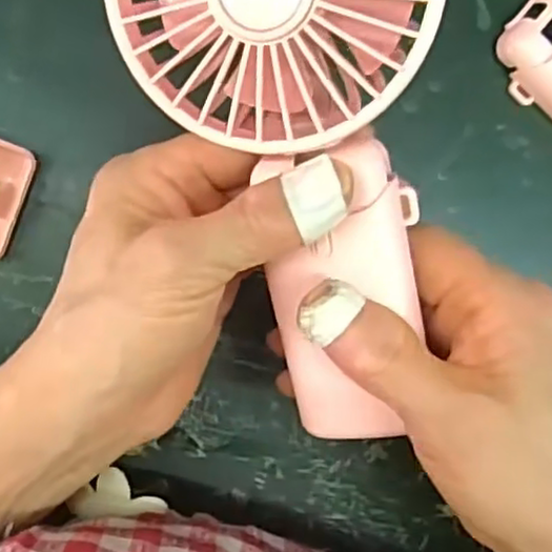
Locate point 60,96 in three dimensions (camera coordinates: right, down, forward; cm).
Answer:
(-8.7, -7.3, 28.8)

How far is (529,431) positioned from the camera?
199mm

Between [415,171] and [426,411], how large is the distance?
141mm

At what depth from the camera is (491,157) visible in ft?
1.058

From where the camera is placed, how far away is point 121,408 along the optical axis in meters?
0.210

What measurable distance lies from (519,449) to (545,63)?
17.9cm

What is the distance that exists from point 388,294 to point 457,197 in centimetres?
11.8

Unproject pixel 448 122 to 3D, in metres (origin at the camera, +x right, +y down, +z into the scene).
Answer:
(0.073, -0.066, 0.318)

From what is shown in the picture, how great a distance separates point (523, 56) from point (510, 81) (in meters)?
0.012

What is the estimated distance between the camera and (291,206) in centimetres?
20.1

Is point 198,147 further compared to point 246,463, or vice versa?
point 246,463

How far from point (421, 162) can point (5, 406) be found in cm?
19.9

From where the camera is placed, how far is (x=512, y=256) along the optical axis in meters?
0.330

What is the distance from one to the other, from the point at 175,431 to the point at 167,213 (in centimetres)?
12.1

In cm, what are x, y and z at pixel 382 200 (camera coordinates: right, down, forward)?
(3.1, -2.2, 21.5)

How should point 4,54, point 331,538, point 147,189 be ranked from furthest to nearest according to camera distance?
point 331,538 > point 4,54 > point 147,189

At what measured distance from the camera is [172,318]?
19.9 centimetres

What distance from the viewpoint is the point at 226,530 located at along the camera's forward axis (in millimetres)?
254

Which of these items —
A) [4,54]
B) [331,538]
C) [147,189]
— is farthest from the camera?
[331,538]

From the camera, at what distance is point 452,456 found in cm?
20.4

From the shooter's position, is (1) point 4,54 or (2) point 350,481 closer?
(1) point 4,54

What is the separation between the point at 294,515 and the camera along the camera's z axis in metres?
0.315

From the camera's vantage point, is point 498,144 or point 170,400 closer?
point 170,400
